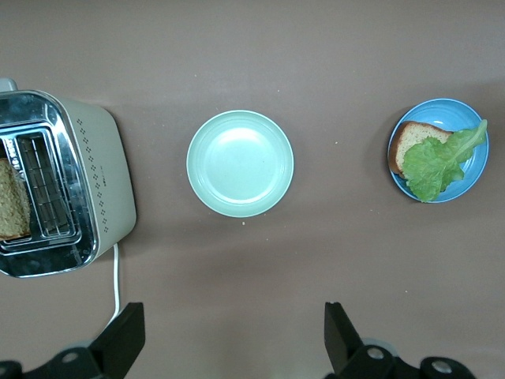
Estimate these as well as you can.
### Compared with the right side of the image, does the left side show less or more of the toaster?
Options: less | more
more

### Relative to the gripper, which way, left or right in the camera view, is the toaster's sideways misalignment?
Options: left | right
left

